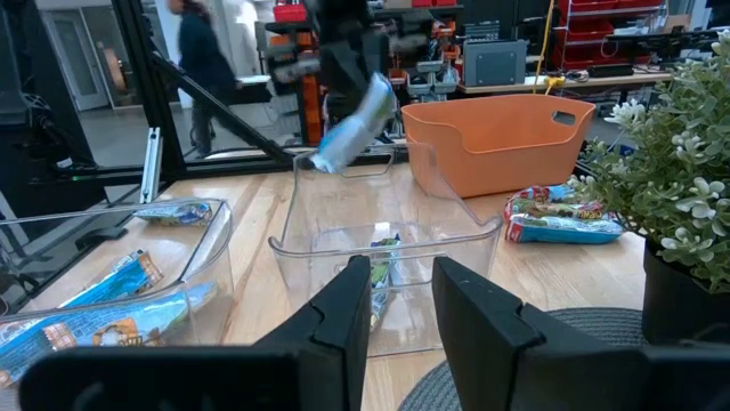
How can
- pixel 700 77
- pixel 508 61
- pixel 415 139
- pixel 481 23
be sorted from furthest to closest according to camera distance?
pixel 481 23
pixel 508 61
pixel 415 139
pixel 700 77

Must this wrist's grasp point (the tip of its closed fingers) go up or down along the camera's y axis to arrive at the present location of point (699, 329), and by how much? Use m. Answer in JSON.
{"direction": "down", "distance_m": 0.062}

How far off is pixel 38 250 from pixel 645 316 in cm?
60.2

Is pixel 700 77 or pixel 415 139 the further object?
pixel 415 139

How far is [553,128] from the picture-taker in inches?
25.01

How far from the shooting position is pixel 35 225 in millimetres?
391

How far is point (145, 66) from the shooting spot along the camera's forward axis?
63.4 centimetres

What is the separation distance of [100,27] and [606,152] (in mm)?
4986

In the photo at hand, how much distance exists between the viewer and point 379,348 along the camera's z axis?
0.966 ft

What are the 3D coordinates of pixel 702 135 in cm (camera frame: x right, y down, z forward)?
(18.9, -4.0, 20.7)

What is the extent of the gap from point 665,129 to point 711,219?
0.206ft

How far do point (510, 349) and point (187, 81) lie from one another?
733mm

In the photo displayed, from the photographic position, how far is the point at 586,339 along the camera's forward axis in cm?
6.2

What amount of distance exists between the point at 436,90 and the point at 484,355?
215.0 cm

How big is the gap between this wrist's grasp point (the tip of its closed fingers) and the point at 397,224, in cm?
38.8

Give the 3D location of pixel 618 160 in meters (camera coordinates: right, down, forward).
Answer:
(0.178, -0.033, 0.260)

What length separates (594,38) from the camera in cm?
388.6

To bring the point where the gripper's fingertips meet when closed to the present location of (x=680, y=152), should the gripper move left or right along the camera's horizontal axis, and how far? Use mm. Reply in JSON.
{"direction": "right", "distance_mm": 165}

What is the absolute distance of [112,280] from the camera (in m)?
0.328

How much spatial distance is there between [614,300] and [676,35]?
4248 millimetres

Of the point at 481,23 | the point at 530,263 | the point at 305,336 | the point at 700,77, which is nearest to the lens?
the point at 305,336

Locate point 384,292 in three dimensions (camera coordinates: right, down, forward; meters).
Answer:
(0.013, 0.060, 0.261)

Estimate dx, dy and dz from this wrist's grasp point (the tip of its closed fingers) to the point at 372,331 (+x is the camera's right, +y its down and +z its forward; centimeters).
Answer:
(-0.6, 7.6, 17.4)

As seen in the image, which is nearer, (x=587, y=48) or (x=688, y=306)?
(x=688, y=306)

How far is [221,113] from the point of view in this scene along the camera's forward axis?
2.236 feet

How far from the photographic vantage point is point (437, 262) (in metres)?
0.104

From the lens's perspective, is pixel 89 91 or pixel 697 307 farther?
pixel 89 91
